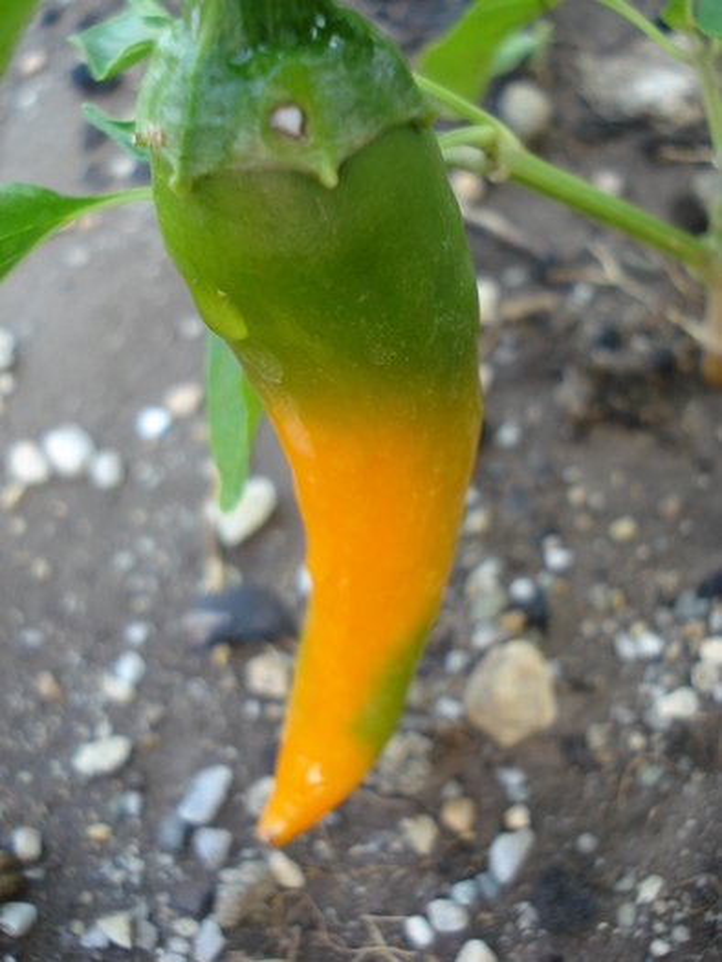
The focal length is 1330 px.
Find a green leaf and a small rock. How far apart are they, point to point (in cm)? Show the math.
Green leaf: pixel (229, 420), depth ≈ 23.9 cm
Small rock: pixel (512, 693), depth ≈ 27.7 cm
Difference across the image ≈ 7.8 cm
Depth difference = 27.7 − 23.9 = 3.8 cm
Distance = √(difference across the image² + depth difference²) = √(7.8² + 3.8²) = 8.7 cm
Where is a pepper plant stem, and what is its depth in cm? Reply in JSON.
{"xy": [567, 184], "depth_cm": 24.3}
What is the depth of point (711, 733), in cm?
27.0
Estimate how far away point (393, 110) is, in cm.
17.7
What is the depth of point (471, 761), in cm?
27.6
